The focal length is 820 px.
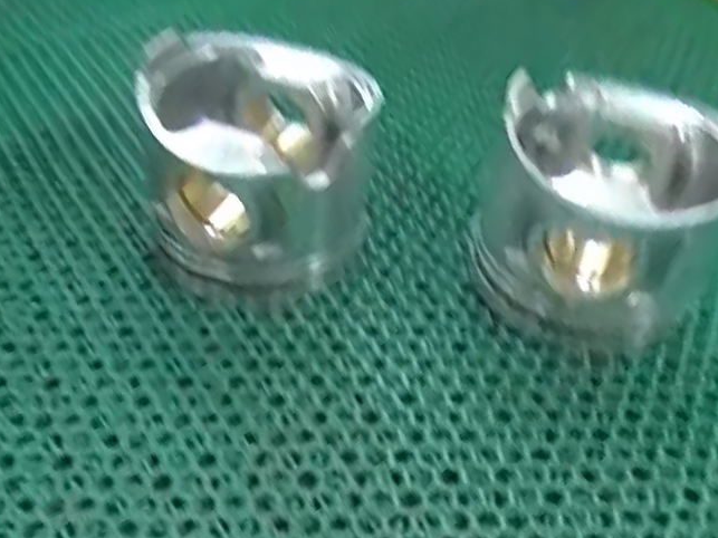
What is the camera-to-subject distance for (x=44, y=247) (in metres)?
0.425

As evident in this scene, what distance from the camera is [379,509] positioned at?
33.8cm

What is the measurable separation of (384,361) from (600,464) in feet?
0.342

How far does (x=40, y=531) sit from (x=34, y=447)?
0.039 m

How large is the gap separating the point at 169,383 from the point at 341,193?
4.65 inches

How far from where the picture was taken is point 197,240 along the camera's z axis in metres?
0.386

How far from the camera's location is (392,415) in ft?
1.208

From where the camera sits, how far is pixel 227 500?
0.333 metres

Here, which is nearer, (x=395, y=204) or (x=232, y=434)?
(x=232, y=434)

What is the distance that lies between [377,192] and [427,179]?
1.37 inches

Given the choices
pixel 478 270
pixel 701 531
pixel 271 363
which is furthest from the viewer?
pixel 478 270

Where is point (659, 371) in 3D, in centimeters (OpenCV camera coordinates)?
(14.2, 4.8, 40.3)

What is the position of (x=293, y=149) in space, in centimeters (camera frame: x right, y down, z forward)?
(-3.5, -6.4, 43.9)

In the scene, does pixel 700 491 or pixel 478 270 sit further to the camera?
pixel 478 270

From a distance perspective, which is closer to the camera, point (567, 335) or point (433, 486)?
point (433, 486)

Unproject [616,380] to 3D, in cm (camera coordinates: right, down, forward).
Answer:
(12.1, 5.2, 39.9)

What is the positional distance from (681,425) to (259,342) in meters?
0.196

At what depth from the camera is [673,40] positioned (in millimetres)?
630

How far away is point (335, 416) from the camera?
36.5cm

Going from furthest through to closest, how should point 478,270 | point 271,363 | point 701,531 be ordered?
1. point 478,270
2. point 271,363
3. point 701,531

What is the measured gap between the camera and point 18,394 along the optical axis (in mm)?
355

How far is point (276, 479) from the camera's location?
342 mm

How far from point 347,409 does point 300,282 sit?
0.075m
